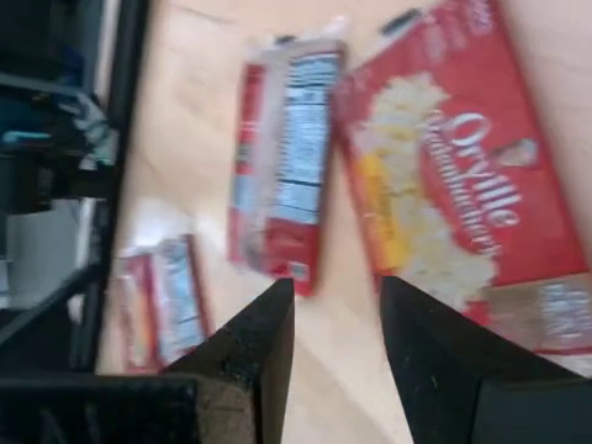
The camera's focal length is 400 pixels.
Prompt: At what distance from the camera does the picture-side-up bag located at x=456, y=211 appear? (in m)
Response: About 0.176 metres.

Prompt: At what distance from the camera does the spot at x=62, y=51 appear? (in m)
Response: About 2.609 metres.

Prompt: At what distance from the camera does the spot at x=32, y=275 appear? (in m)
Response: About 4.093 metres.

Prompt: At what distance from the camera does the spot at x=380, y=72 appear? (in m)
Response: About 0.206 metres.

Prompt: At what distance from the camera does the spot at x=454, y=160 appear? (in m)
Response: About 0.176 metres.

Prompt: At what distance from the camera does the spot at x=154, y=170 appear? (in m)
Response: About 0.469 metres.

